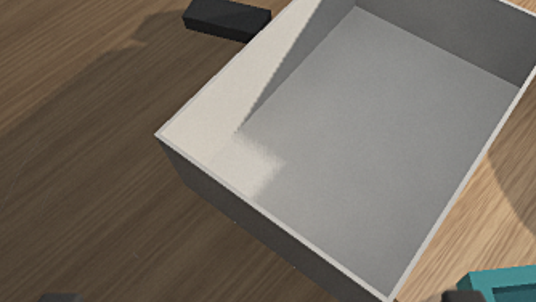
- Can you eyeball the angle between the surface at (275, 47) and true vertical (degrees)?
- 0°.
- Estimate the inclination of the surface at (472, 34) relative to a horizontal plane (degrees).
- 90°.
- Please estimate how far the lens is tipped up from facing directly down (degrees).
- 29°.
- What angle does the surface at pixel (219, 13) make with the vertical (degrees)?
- 90°.
